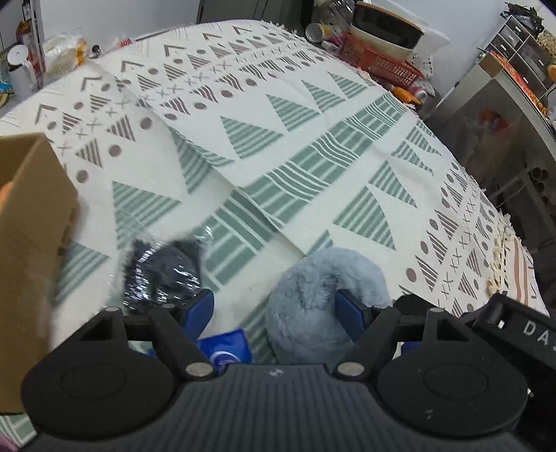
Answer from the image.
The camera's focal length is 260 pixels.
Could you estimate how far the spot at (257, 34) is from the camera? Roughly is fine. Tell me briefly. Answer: The spot at (257, 34) has a depth from the camera of 41 cm.
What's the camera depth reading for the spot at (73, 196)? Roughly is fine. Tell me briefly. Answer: From the viewpoint of this photo, the spot at (73, 196) is 17 cm away.
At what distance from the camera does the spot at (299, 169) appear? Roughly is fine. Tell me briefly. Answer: The depth of the spot at (299, 169) is 27 cm.
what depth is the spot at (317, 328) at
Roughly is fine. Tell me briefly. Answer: In camera coordinates, the spot at (317, 328) has a depth of 14 cm.
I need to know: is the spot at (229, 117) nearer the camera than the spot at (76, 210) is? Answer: no
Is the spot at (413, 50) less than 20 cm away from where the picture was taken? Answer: no
